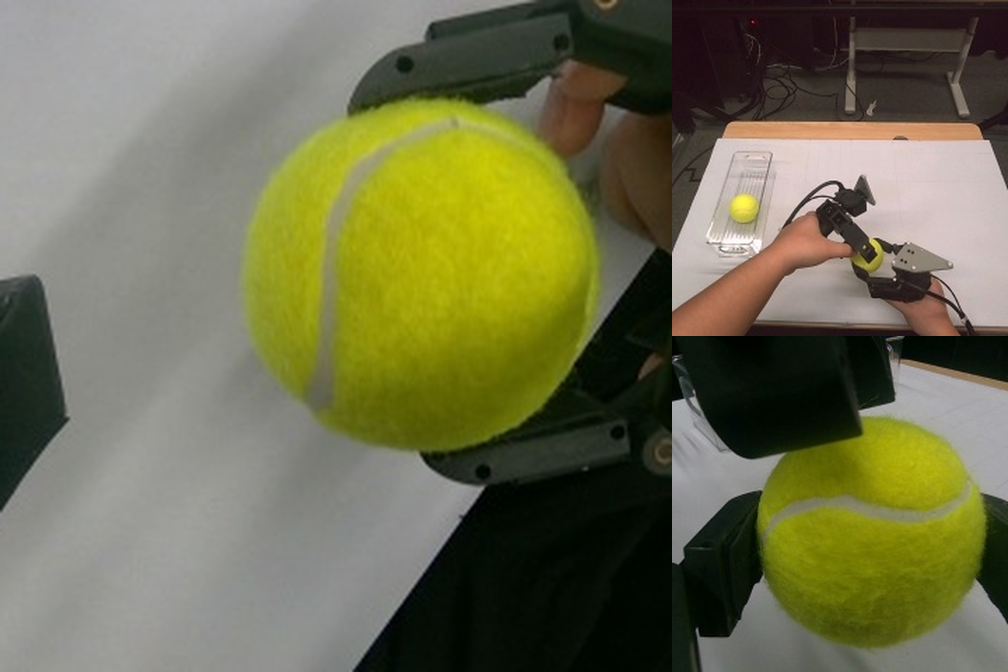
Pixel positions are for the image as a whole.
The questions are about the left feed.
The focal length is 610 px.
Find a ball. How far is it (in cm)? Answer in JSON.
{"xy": [423, 272], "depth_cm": 8.8}
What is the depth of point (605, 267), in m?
0.235
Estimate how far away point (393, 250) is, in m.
0.088
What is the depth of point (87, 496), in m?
0.186
